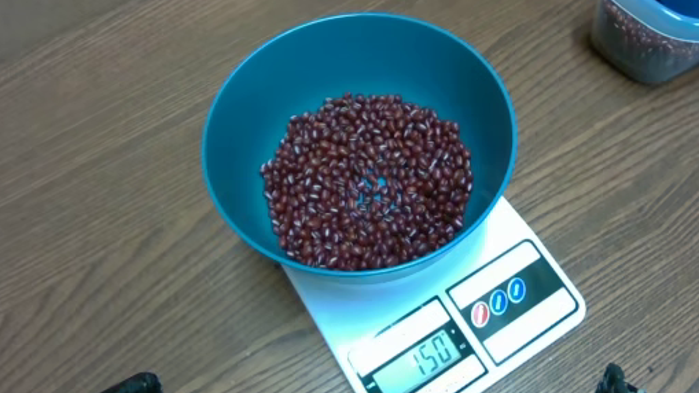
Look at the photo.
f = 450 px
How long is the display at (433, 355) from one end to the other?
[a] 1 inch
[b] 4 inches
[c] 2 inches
c
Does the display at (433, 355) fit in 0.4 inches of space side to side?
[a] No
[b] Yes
a
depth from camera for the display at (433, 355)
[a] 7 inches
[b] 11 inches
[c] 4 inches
b
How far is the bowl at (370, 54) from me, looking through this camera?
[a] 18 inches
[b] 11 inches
b
